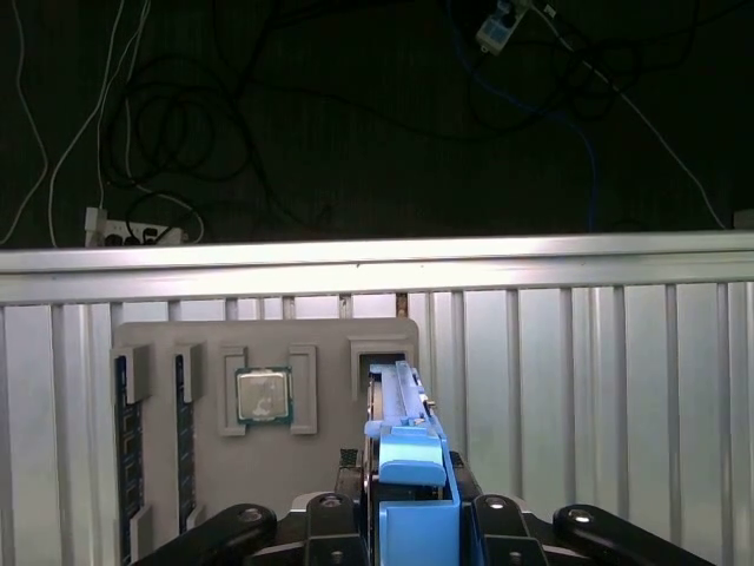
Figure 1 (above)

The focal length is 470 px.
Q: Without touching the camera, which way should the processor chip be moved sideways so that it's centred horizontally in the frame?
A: right
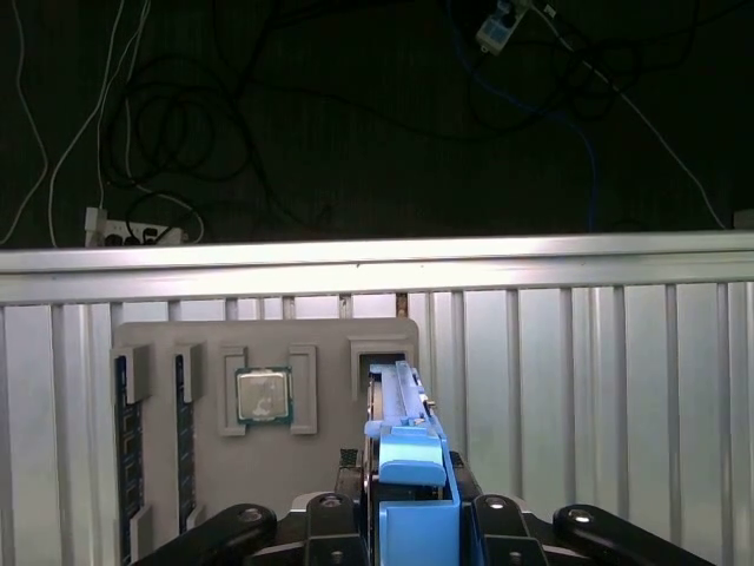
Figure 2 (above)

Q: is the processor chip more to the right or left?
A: left
